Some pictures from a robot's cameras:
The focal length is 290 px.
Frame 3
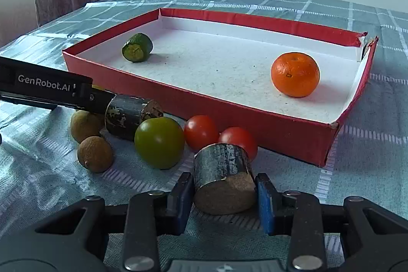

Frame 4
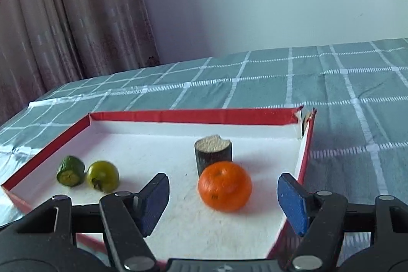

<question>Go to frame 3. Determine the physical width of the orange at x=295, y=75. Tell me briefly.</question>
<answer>0.044 metres wide.</answer>
